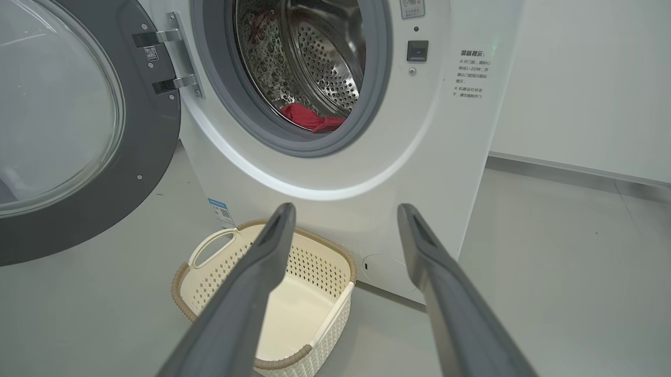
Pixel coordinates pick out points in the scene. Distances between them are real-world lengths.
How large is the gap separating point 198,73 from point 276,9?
1.009ft

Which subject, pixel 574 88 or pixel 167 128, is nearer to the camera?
pixel 167 128

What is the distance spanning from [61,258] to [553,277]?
1.258 m

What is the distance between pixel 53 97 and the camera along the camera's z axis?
0.332 metres

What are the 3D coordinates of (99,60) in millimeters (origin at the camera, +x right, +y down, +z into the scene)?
(-328, -177, 356)

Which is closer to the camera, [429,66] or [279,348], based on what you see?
[429,66]

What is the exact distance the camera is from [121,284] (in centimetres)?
60.3

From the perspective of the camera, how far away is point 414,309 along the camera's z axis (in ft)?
1.637

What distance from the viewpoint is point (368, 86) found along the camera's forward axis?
1.093ft

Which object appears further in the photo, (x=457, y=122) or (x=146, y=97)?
(x=146, y=97)

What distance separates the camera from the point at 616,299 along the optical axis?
471 millimetres

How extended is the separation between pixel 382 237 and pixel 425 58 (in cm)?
26.8

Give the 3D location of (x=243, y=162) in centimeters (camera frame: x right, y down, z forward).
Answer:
(-17.9, -5.1, 50.4)

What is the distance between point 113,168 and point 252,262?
0.447 metres

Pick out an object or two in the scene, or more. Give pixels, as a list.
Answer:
- perforated steel drum [314,65]

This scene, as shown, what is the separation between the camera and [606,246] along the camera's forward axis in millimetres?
584

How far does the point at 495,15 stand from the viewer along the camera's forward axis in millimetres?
237

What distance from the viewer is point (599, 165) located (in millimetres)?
726
